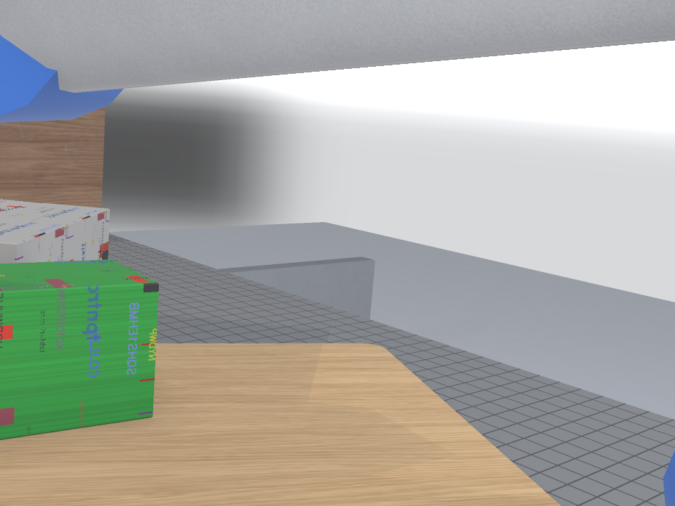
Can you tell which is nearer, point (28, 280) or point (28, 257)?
point (28, 280)

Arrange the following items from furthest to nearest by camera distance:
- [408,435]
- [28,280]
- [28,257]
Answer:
[28,257], [408,435], [28,280]

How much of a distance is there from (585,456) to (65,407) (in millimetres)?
286

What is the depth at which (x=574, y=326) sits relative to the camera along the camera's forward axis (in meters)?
4.020

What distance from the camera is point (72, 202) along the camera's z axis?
3.617 ft

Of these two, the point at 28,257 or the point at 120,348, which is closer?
the point at 120,348

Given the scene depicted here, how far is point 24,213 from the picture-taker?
633 mm

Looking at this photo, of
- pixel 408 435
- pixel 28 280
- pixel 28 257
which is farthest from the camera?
pixel 28 257

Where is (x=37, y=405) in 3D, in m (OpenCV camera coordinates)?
(-0.155, 0.079, 0.457)

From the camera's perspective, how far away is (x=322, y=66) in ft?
0.761

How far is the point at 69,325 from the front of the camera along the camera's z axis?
45.9 centimetres

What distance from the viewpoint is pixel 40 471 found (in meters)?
0.418

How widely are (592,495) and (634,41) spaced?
31.1 cm

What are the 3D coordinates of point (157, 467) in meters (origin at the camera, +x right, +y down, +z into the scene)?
(-0.088, 0.105, 0.432)

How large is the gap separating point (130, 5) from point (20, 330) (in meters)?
0.252

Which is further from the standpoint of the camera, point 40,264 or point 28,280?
point 40,264

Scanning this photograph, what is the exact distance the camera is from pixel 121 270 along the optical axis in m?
0.506

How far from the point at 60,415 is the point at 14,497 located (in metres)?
0.078

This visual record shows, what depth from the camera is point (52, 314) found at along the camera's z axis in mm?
452

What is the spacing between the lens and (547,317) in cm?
415.9

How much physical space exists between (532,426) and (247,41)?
374mm

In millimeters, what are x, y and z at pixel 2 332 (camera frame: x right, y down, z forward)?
(-167, 39, 440)

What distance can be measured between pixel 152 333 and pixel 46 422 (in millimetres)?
72
